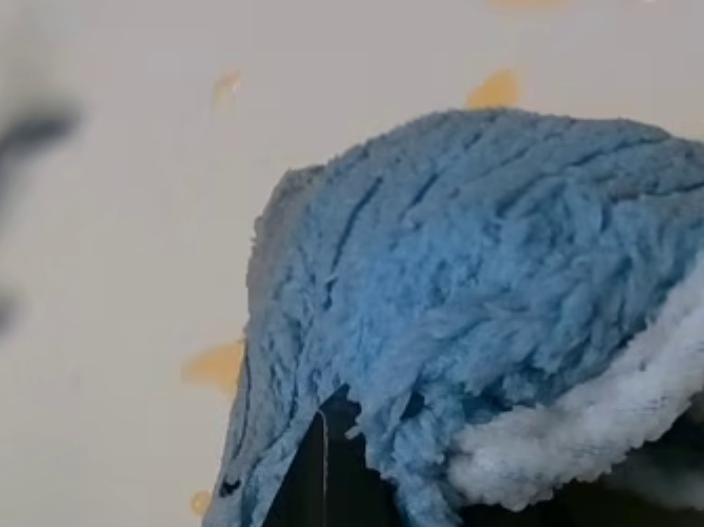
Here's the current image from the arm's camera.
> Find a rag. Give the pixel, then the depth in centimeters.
(515, 303), 9.7 cm
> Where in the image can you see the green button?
There isn't a green button in this view.
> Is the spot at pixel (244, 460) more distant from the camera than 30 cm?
no
